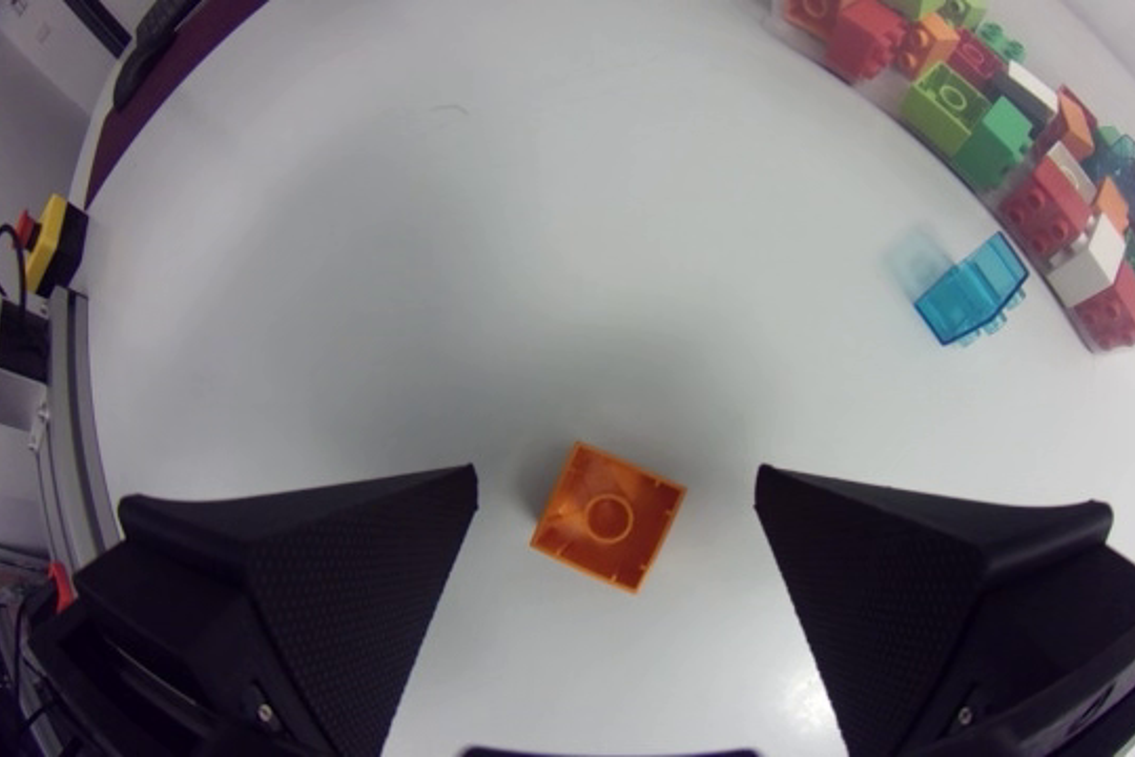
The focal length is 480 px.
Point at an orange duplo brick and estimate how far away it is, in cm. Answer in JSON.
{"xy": [610, 512], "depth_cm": 12.2}
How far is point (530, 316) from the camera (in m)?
0.157
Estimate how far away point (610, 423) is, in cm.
14.6
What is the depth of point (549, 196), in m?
0.168
